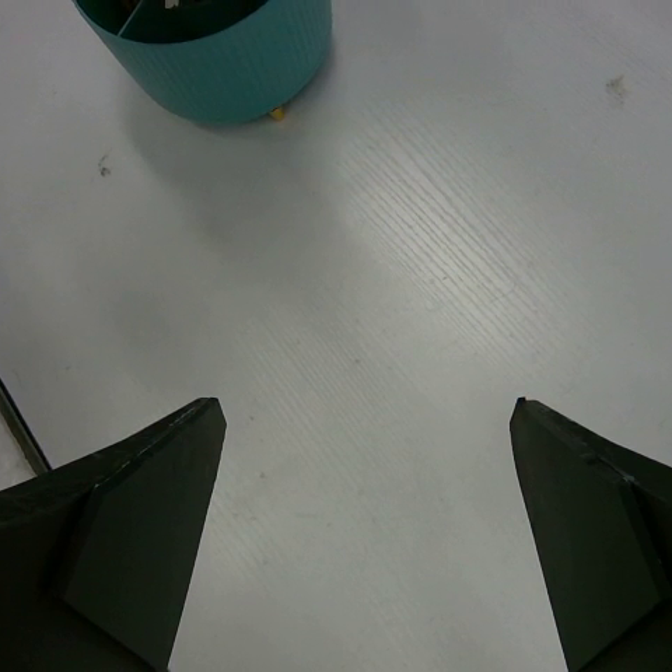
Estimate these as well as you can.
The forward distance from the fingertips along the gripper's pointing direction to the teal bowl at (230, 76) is 25.1cm.
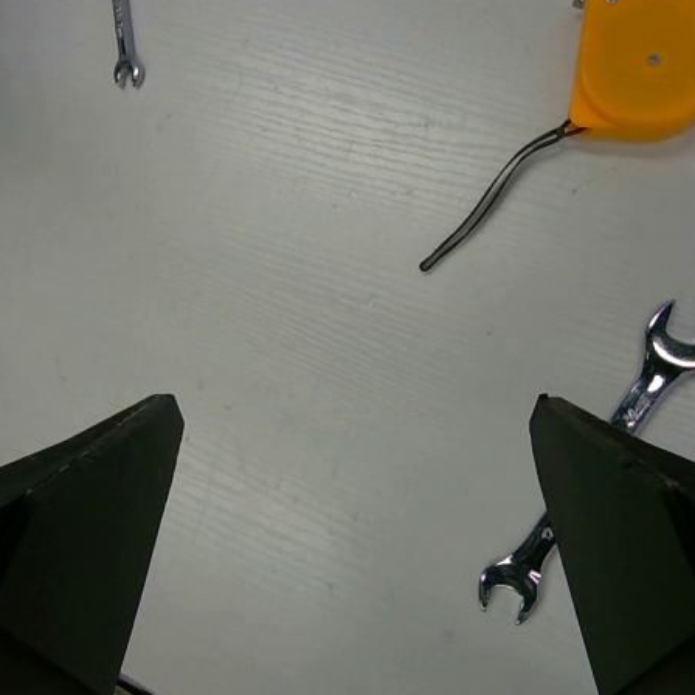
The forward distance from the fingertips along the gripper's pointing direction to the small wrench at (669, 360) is 6.5cm.
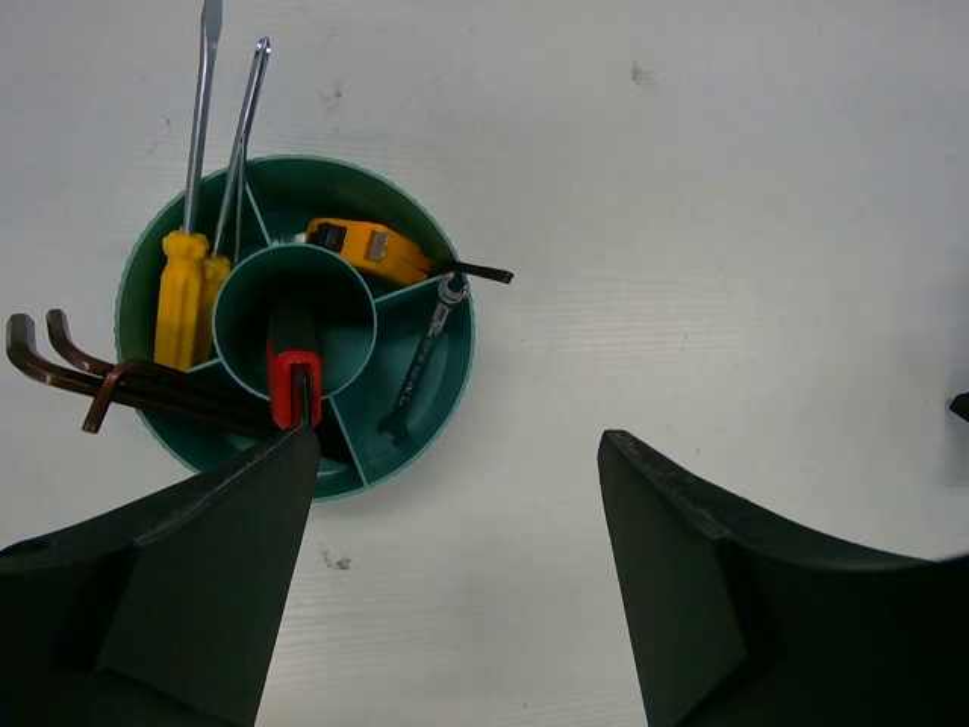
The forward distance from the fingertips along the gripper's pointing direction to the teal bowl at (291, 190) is 16.4cm.
